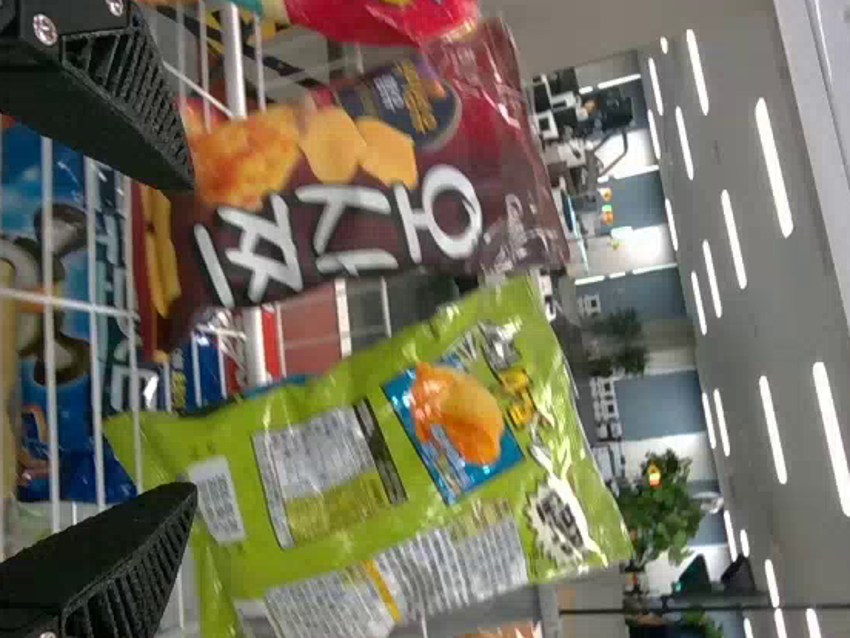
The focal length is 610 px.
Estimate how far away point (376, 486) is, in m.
0.29
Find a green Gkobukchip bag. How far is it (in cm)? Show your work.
Position in the image: (385, 492)
Edges: (195, 549), (576, 416)
Span in pixels = √((576 - 195)² + (549 - 416)²) = 404 px
True span ≈ 20.5 cm
Distance = focal length · true span / span in pixels = 610 · 20.5 / 404 = 31.0 cm
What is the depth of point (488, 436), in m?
0.30
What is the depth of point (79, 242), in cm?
36.3
